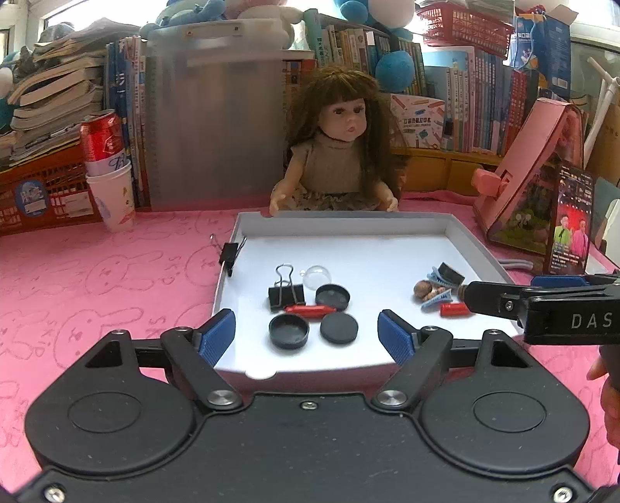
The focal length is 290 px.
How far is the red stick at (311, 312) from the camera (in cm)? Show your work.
Real size: about 4.5 cm
Edge pixels: (285, 312), (334, 312)
Size in the image = 334 - 285 = 49 px
Depth = focal length * real size / size in the image = 290 * 4.5 / 49 = 26.6 cm
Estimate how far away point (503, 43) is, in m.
0.42
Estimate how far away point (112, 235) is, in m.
0.37
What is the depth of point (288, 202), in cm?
40.7
